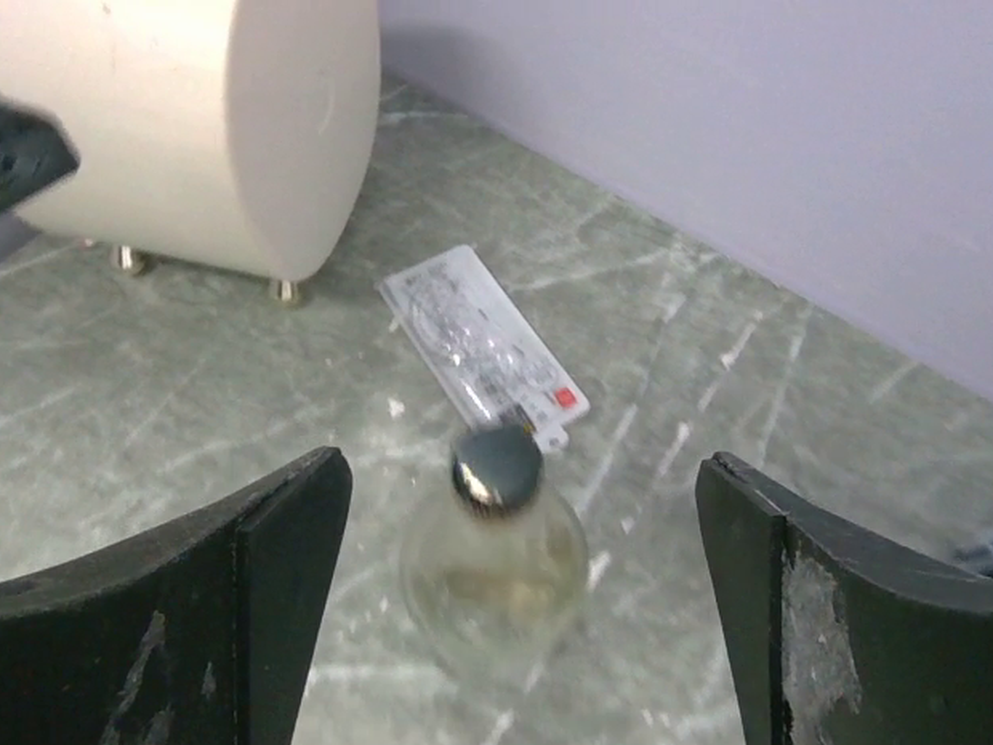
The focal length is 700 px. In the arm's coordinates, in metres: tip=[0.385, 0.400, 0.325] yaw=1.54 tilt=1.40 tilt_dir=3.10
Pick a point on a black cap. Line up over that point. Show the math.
Black cap: at (495, 455)
Where the gripper would land: (505, 622)
Error right in the image: about -0.007 m
Error up in the image: about 0.028 m
Image right, in the arm's axes = (cos(yaw), sin(yaw)) = (cos(1.54), sin(1.54)) = (0.031, 1.000)
Image up, in the arm's axes = (-sin(yaw), cos(yaw)) = (-1.000, 0.031)
Move = error right * image right + error up * image up = -0.007 * (0.031, 1.000) + 0.028 * (-1.000, 0.031) = (-0.028, -0.006) m
Goal = tip + move = (0.385, 0.400) + (-0.028, -0.006) = (0.357, 0.394) m
Distance to move = sqrt((-0.028)^2 + (-0.006)^2) = 0.029 m
Lined up already (within 0.02 m)? 0.029 >= 0.02, so no
